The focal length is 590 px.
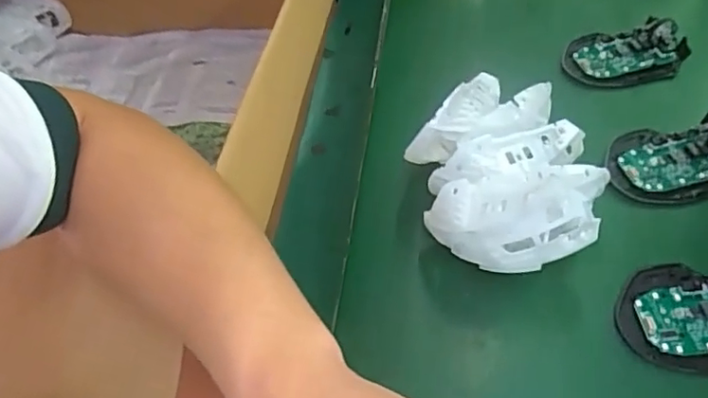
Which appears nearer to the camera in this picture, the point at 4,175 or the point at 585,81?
the point at 4,175

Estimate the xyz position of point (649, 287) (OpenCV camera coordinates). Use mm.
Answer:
(198, 59, 384)

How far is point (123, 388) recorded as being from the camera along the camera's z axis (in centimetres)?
39.4

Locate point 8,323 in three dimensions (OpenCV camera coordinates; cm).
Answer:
(-22.2, 8.0, 39.9)

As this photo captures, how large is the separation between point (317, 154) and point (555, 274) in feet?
0.699

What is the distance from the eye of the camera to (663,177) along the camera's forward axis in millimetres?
432

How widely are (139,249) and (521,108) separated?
0.270 meters

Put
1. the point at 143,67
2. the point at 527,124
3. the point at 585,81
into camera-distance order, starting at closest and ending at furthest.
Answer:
the point at 527,124 < the point at 585,81 < the point at 143,67

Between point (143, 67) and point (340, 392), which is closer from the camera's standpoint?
point (340, 392)

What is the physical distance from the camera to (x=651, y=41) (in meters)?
0.518

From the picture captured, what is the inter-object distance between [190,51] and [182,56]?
1.3cm

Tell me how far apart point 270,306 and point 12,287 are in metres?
0.204

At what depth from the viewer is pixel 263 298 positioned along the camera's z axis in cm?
29.7

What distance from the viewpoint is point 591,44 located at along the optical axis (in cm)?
53.7

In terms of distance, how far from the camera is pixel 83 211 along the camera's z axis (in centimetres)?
32.9

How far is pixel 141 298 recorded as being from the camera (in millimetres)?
328

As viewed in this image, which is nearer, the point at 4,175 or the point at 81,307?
the point at 4,175

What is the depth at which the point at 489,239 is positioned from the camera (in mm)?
359

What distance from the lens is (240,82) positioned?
25.99 inches

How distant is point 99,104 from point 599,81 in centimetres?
41.0

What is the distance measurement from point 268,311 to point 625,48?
0.422 meters

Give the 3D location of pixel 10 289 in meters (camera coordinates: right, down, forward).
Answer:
(-0.218, 0.057, 0.394)

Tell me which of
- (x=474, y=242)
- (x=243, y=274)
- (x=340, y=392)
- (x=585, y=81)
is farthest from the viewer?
(x=585, y=81)
